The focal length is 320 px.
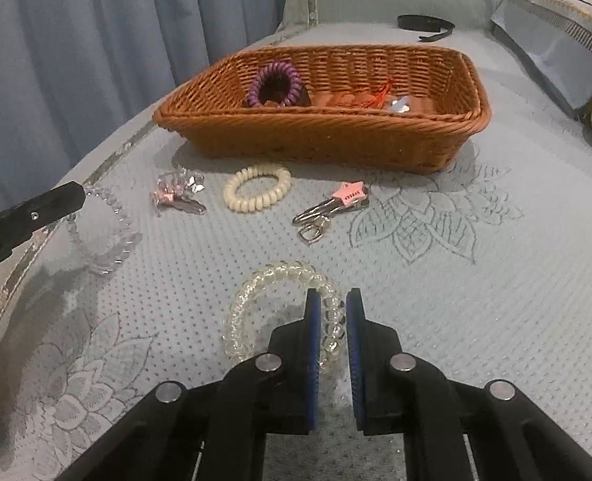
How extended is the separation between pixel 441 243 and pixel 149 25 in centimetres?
74.5

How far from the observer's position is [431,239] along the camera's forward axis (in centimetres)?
19.6

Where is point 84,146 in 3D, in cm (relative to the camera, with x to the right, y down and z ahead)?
(-43.1, -17.7, 52.4)

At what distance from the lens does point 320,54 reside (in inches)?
13.32

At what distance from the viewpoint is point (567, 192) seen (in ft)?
0.687

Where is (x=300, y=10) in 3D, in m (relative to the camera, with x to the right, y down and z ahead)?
(-0.009, -0.829, 0.954)

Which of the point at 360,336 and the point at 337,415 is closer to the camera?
the point at 360,336

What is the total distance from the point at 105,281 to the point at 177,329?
8.6 centimetres

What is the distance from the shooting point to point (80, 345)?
0.182m

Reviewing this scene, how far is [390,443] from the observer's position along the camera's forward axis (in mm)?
121

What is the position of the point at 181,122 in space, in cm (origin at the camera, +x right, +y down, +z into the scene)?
(-10.0, -9.8, 24.9)

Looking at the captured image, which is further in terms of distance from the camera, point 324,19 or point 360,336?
point 324,19

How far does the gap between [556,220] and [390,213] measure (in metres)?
0.138

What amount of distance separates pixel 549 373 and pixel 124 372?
0.796 ft

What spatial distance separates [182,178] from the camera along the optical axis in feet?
0.912

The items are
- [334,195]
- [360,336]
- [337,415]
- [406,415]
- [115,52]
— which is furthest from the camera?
[115,52]

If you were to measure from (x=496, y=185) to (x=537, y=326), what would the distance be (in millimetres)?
129

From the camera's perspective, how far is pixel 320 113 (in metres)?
0.209

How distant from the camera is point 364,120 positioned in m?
0.194

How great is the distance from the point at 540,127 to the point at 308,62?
299 millimetres

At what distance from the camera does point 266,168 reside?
26.8 centimetres

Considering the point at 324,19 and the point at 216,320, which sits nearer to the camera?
the point at 216,320

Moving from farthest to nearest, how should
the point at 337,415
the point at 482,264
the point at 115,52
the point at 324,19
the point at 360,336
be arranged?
1. the point at 324,19
2. the point at 115,52
3. the point at 482,264
4. the point at 337,415
5. the point at 360,336
